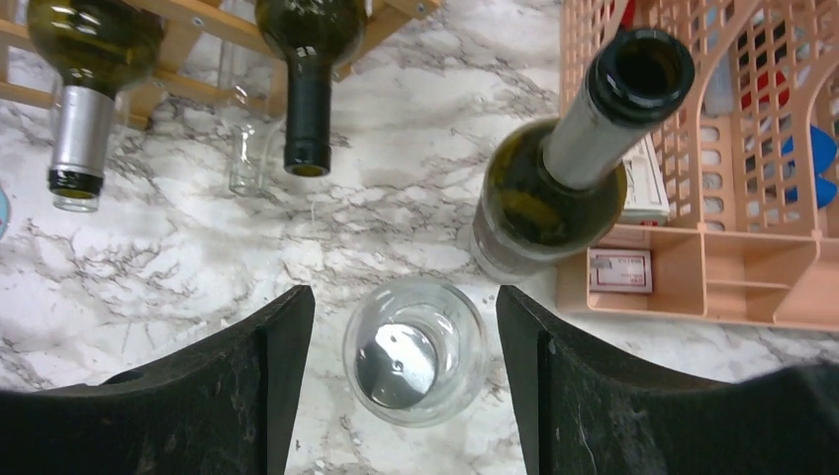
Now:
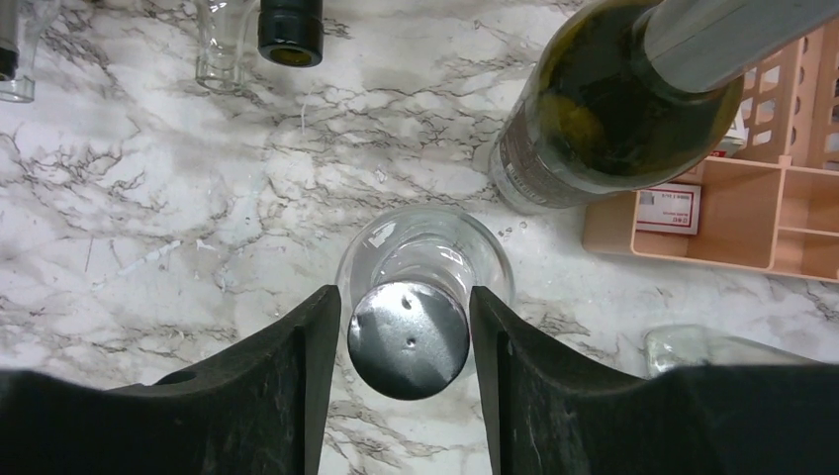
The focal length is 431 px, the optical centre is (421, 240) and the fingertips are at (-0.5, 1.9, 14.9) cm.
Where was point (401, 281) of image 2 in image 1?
[389, 324]
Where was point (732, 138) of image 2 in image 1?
[659, 211]
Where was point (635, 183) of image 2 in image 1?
[568, 250]
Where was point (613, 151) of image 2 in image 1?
[543, 229]
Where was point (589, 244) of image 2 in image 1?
[561, 306]
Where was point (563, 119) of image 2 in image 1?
[505, 208]
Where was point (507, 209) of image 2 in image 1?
[488, 280]
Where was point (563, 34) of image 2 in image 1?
[504, 145]
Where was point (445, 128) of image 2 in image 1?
[432, 214]
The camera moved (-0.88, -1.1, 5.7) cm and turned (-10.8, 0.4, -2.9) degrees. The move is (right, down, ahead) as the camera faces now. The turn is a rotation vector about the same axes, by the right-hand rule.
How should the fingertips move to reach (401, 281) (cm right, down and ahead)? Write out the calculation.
Match in image 1: (389, 324)
Lens distortion: small
Corrected for the turn = (389, 324) rotated by (10.8, -0.4, 2.9) degrees = (384, 240)
Disparity in y = 240 − 281 = -41 px
Pixels from centre = 240 − 240 = 0 px
Depth = (focal length × move down − pixels from centre × move ahead) / disparity = (431 × (-1.1) − 0 × 5.7) / (-41) = (-474.1 − 0) / (-41) = -474.1 / (-41) = 11.6 cm
Right of the camera = (x − centre x) × depth / focal length = (401 − 421) × 11.6 / 431 = -0.5 cm
Down from the camera = (y − centre y) × depth / focal length = (281 − 240) × 11.6 / 431 = 1.1 cm
Offset = (right, down, depth) − fingertips = (-0.5, 1.1, 11.6) − (-0.5, 1.9, 14.9) = (0.0, -0.8, -3.3) cm
Between the fingers? no
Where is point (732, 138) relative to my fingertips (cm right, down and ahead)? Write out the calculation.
Match in image 1: (659, 211)
Lens distortion: small
Corrected for the turn = (659, 211) rotated by (10.8, -0.4, 2.9) degrees = (665, 140)
Disparity in x = 665 − 732 = -67 px
Pixels from centre = 665 − 421 = 244 px
Depth = (focal length × move right − pixels from centre × move ahead) / disparity = (431 × (-0.88) − 244 × 5.7) / (-67) = (-379.28 − 1390.8) / (-67) = -1770.08 / (-67) = 26.4 cm
Right of the camera ≈ 19.3 cm
Down from the camera ≈ -6.3 cm
Offset = (right, down, depth) − fingertips = (19.3, -6.3, 26.4) − (-0.5, 1.9, 14.9) = (19.8, -8.2, 11.5) cm
Between the fingers? no
